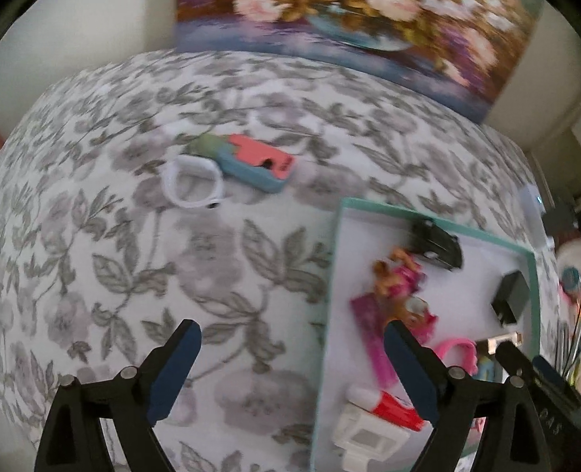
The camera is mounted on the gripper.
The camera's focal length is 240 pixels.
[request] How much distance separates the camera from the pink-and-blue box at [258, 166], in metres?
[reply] Approx. 0.205 metres
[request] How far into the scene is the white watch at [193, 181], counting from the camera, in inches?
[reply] Approx. 8.4 inches
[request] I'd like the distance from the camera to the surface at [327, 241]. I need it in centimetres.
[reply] Approx. 20.5 centimetres
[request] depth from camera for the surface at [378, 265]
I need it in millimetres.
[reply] Approx. 189 millimetres
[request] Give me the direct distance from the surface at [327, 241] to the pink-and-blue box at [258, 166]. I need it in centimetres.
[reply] Approx. 8.8 centimetres
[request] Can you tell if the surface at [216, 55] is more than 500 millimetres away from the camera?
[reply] No
